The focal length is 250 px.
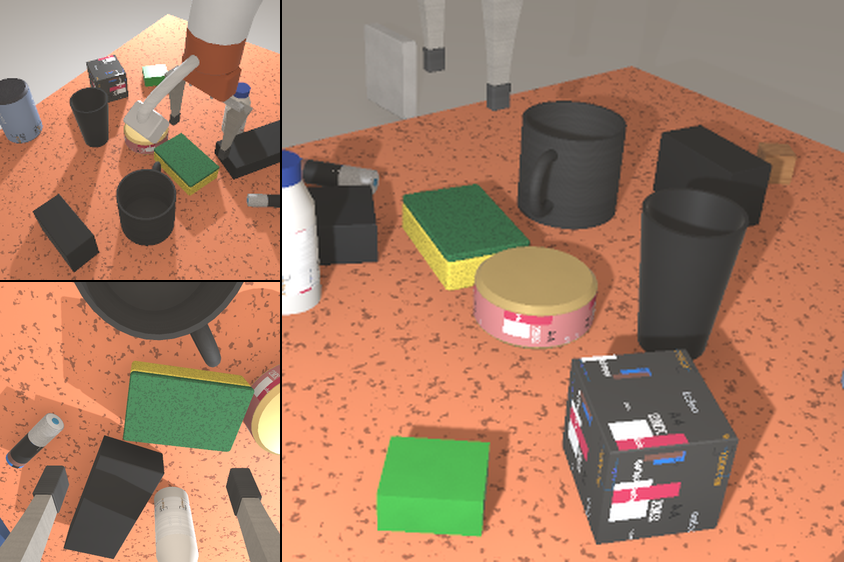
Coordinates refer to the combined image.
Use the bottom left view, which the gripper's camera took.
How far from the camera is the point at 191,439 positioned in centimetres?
22.8

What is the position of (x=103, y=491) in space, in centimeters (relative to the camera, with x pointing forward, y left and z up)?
(26.3, 3.7, -7.2)

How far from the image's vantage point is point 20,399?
0.245 metres

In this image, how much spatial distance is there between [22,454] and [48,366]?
0.094m

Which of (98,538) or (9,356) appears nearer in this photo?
(9,356)

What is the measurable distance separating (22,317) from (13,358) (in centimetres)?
3.8

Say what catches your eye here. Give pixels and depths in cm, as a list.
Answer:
- box (113,497): 26.8 cm
- sponge (185,406): 21.0 cm
- battery (35,440): 24.5 cm
- bottle (174,527): 25.8 cm

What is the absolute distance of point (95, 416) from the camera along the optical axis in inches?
9.99

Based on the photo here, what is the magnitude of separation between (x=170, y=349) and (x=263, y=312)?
0.079 m

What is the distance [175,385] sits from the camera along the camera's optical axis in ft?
0.656

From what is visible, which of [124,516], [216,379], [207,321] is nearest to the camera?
[207,321]

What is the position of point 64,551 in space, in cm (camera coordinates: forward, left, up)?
(38.0, 11.1, -19.2)

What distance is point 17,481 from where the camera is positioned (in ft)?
0.995

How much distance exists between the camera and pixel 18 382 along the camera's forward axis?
0.235 meters

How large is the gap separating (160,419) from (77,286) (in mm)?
124

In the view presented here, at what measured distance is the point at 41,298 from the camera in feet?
0.648

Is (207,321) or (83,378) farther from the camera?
(83,378)

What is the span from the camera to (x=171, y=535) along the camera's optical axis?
251 millimetres
